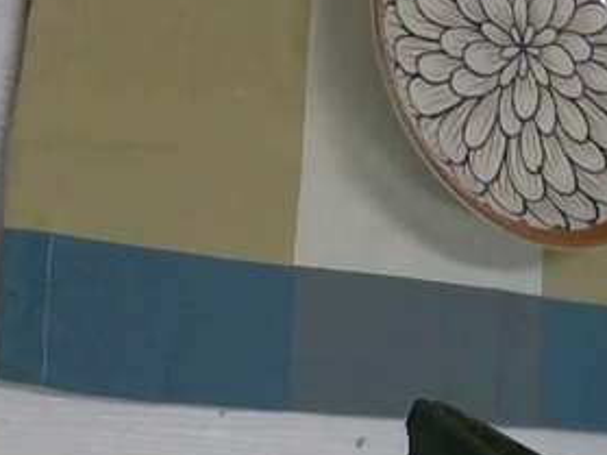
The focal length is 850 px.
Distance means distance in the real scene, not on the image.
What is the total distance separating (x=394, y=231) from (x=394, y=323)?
4.3cm

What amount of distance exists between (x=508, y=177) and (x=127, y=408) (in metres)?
0.21

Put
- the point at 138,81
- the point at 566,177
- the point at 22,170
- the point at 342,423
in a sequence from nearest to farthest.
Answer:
the point at 22,170
the point at 138,81
the point at 342,423
the point at 566,177

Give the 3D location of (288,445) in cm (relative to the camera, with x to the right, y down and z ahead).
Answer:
(-0.7, 9.7, 37.5)

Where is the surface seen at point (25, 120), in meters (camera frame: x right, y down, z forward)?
(-0.111, -0.043, 0.336)

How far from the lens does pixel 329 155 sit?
15.66 inches

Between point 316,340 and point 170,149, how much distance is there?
107mm

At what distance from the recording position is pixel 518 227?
0.41m

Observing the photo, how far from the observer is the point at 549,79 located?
0.45 meters

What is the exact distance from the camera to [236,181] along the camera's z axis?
37.5 centimetres

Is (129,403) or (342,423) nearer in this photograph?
(129,403)

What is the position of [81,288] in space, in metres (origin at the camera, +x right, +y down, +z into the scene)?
(-0.090, 0.024, 0.338)

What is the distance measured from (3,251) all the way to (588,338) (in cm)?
29.6

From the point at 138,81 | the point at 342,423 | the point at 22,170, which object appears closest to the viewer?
the point at 22,170

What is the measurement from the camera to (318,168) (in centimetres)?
39.4

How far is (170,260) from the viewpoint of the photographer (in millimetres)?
357

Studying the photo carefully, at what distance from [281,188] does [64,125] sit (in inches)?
3.92

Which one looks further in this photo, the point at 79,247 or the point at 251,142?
the point at 251,142

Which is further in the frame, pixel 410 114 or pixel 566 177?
pixel 566 177

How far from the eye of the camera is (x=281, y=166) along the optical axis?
386 mm

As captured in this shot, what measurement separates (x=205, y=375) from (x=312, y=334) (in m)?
0.05

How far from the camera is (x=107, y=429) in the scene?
0.34m

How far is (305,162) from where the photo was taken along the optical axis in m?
0.39
